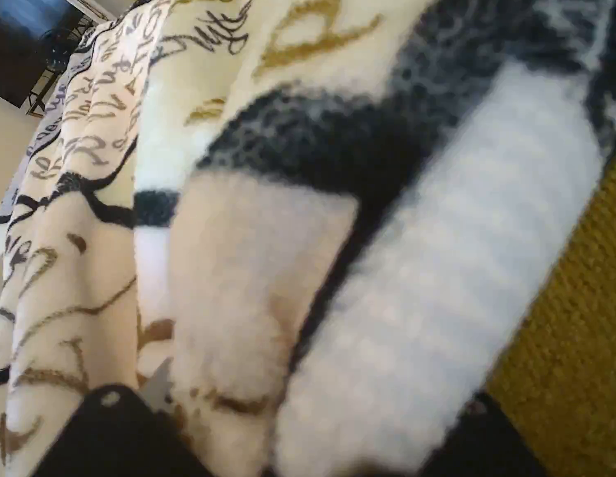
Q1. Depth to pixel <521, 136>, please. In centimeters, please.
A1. approximately 6.3 cm

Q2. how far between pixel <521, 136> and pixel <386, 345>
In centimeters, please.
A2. approximately 4.0 cm

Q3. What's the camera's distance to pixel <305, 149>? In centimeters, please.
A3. approximately 8.0 cm

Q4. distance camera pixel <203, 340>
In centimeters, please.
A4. approximately 7.2 cm

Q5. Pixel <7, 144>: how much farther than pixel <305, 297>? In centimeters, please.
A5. approximately 401.8 cm

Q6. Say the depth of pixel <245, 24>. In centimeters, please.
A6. approximately 21.4 cm

